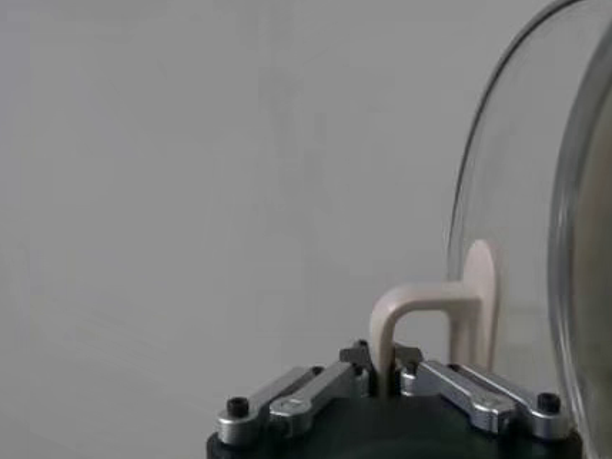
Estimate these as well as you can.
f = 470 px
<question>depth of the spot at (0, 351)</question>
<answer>Somewhere near 62.1 centimeters.</answer>
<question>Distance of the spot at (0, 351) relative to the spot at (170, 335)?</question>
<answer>22.2 centimeters</answer>
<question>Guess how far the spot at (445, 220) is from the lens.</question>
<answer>Looks like 52.8 centimeters.</answer>
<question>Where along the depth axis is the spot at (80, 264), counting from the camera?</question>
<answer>Close to 59.8 centimeters.</answer>
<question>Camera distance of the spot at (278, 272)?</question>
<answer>Somewhere near 56.2 centimeters.</answer>
